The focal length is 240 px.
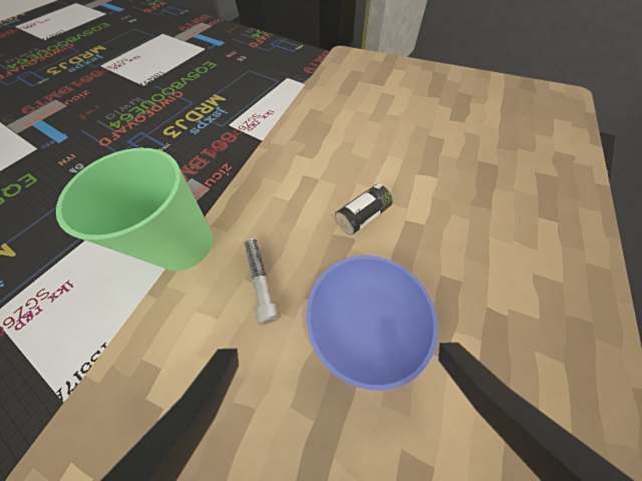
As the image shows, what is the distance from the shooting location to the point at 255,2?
3.792 feet

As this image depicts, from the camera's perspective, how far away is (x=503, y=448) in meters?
0.151

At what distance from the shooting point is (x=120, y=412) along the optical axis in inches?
6.50

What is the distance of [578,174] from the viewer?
256 mm

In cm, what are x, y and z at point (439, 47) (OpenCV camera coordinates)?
(100.1, -162.6, 201.3)

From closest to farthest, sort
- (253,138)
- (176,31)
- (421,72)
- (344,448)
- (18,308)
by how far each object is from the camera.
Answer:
1. (344,448)
2. (18,308)
3. (253,138)
4. (421,72)
5. (176,31)

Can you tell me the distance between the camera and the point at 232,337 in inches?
7.34

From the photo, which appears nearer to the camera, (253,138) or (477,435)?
(477,435)

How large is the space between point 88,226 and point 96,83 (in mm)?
359

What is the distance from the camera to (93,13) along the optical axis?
490 mm

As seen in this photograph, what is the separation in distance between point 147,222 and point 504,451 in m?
0.262

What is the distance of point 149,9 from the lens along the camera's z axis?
1.617 feet

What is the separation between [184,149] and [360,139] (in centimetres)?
21.5

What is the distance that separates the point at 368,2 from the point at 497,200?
187.2 cm

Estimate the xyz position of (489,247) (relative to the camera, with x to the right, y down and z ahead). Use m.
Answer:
(0.153, 0.006, 0.218)

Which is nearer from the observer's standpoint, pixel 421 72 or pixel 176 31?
pixel 421 72

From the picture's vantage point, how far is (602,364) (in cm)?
17.2
